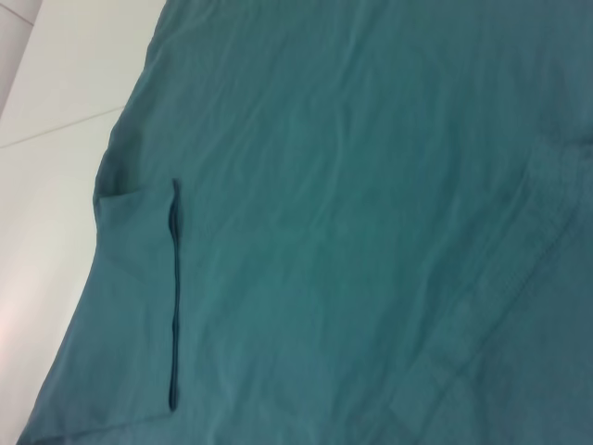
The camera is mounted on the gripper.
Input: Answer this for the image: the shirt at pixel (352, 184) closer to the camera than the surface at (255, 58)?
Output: Yep.
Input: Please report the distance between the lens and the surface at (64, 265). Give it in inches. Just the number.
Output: 20.9
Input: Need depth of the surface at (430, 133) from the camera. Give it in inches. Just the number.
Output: 12.5
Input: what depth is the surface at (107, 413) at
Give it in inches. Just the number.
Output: 15.8
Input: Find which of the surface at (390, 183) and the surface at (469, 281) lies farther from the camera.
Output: surface at (390, 183)
